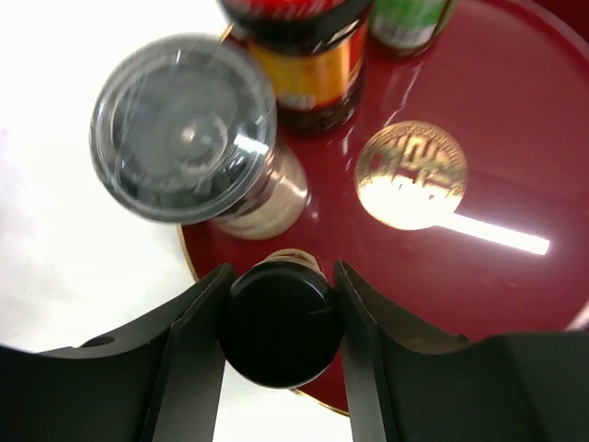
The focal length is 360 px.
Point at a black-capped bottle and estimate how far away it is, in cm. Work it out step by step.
Location: (281, 324)
Opposite edges: (247, 271), (313, 379)
Apparent size = √((313 - 247)² + (379 - 271)²) = 127 px
Real size ≈ 4.1 cm
Depth = focal length × real size / apparent size = 360 × 4.1 / 127 = 11.6 cm
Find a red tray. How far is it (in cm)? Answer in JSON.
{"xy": [516, 276], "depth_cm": 22.3}
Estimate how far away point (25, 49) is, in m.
0.28
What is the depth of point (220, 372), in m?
0.12
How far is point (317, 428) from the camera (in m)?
0.23
